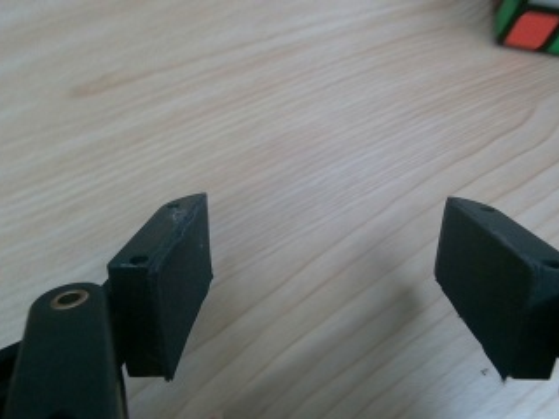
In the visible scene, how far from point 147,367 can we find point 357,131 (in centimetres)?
10.3

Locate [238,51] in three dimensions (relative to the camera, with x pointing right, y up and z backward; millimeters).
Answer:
(-17, 64, -155)

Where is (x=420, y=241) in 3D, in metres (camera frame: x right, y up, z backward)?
(0.044, -0.010, -0.118)

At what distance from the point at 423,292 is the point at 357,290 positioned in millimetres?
20

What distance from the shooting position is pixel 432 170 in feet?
0.428

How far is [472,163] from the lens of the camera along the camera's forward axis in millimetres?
132

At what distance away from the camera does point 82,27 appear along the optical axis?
15.9 cm

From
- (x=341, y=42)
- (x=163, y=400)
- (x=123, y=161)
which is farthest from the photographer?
(x=341, y=42)

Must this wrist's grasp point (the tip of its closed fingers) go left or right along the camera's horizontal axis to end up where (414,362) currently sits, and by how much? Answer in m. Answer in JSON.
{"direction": "right", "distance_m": 0.024}

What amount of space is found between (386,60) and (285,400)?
0.132m

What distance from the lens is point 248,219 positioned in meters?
0.121

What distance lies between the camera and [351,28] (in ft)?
0.534

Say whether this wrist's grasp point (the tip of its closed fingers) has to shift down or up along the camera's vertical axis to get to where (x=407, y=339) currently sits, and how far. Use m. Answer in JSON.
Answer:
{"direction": "down", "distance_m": 0.029}

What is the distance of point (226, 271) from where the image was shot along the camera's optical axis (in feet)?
0.370

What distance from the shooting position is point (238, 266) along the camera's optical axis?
114mm

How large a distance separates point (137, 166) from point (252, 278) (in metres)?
0.055

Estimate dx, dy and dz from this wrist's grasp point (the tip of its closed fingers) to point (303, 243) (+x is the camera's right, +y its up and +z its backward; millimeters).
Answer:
(-5, -3, -4)

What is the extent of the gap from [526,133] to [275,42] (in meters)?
0.105

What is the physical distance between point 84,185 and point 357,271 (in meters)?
0.092

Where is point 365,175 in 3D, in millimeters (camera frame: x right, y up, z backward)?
(30, 12, -129)

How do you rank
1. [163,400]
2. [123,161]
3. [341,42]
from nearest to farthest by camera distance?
[163,400]
[123,161]
[341,42]

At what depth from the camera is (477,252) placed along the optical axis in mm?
79

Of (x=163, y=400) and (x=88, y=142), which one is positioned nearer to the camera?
(x=163, y=400)

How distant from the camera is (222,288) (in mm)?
111

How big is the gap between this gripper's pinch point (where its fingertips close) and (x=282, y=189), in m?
0.022

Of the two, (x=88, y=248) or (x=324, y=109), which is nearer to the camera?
(x=88, y=248)

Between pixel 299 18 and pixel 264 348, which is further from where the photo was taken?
pixel 299 18
